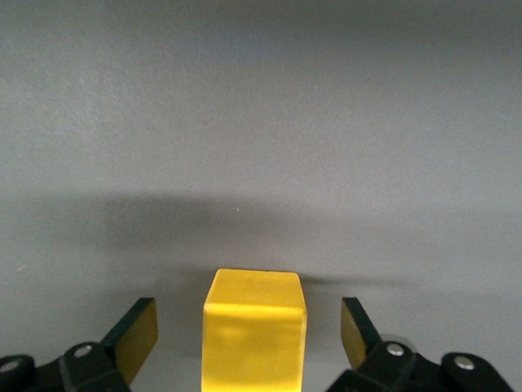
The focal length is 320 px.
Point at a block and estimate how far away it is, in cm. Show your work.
Position in the image: (254, 331)
Endpoints: (202, 329), (306, 333)
Span in the image = sqrt((306 - 202)^2 + (333 - 329)^2) = 104 px
True span ≈ 4.8 cm
Depth = focal length * true span / span in the image = 320 * 4.8 / 104 = 14.8 cm
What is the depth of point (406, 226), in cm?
19.4
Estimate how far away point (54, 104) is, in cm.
18.2
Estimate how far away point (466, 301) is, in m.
0.200
